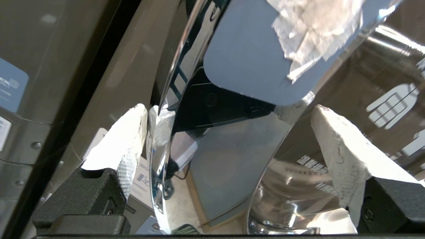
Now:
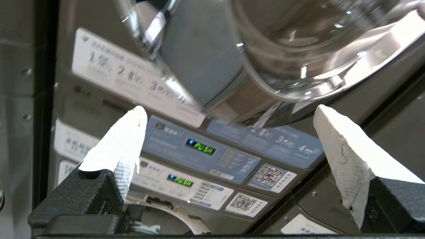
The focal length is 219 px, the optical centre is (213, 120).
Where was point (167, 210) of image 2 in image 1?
out of view
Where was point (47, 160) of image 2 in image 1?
[25, 220]
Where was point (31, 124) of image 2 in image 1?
[21, 189]
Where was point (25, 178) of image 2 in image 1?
out of view
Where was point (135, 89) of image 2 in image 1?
[141, 188]
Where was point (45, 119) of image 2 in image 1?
[38, 183]
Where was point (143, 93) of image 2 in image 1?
[148, 194]
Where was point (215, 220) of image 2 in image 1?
out of view
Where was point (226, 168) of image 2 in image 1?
out of view
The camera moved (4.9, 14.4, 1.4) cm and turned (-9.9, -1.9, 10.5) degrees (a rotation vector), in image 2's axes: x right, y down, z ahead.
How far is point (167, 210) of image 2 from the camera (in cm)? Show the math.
Match in image 1: out of view, so can't triangulate
Depth ≈ 67.4 cm
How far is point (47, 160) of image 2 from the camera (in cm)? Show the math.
Match in image 1: (25, 220)
Lens distortion: small
With the camera's turn undone = (25, 220) rotated by (9.9, 1.9, -10.5) degrees = (66, 204)
Parallax in y = 204 − 160 = 44 px
Pixels from centre = 204 − 120 = 84 px
Depth = (focal length × move down − pixels from centre × move ahead) / parallax = (219 × 14.4 − 84 × 1.4) / 44 = (3153.6 − 117.6) / 44 = 3036 / 44 = 69.0 cm
